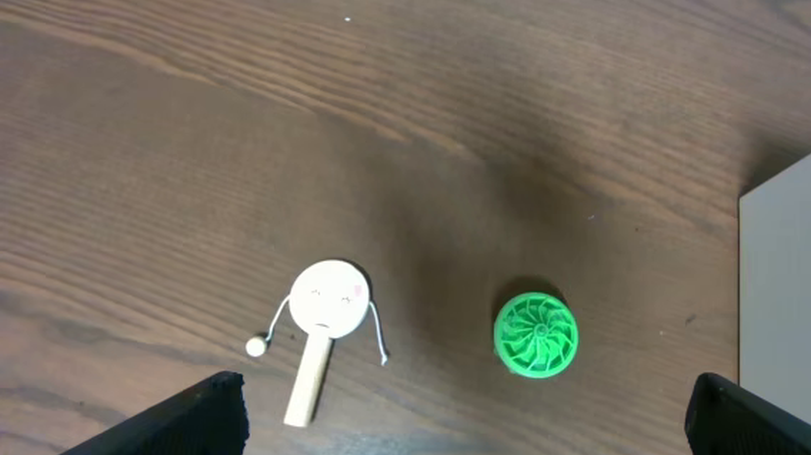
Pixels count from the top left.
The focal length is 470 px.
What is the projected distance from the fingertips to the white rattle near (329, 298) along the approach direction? 17.8 cm
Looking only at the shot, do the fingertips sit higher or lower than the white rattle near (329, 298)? lower
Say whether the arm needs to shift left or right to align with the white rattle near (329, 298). left
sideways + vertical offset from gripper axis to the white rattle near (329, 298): left by 8.4 cm, down by 9.5 cm
